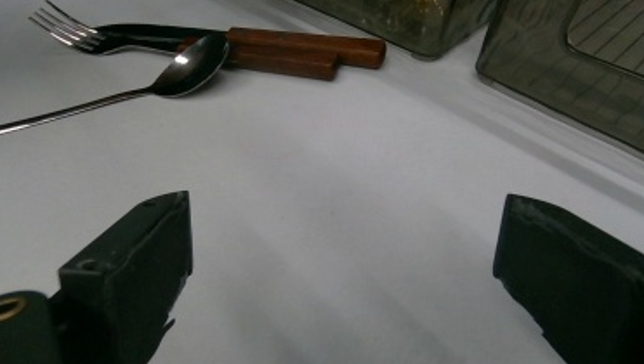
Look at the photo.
Relative to the camera, is point 243,260 nearer than point 415,94? (Y/N)
Answer: Y.
How much distance lies between point 243,136 and point 243,260, point to point?
Answer: Just about 6.8 cm.
Report the depth value at point 181,252.
Answer: Looks like 8.1 cm.
Is it the case that point 551,295 is closer to the camera than point 243,136? (Y/N)
Answer: Y.
Can you tell how far point 339,255 is from the camera?
Answer: 13.9 cm or so.
